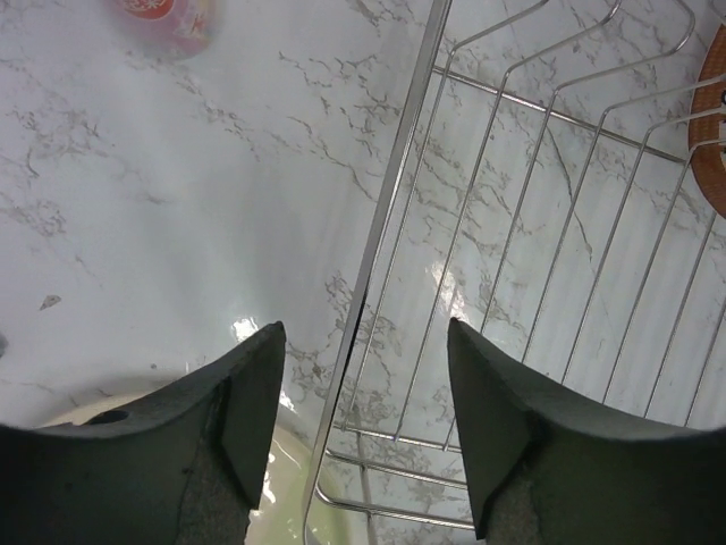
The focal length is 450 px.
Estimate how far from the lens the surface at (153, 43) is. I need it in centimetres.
Its depth is about 22.3 cm.
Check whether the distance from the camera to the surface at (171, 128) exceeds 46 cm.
no
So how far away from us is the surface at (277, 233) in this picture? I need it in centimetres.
Maybe 24.6 cm.
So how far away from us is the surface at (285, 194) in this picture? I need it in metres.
That's 0.244 m.
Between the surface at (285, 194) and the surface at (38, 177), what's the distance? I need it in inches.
Looks like 4.9 in.
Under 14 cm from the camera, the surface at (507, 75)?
no
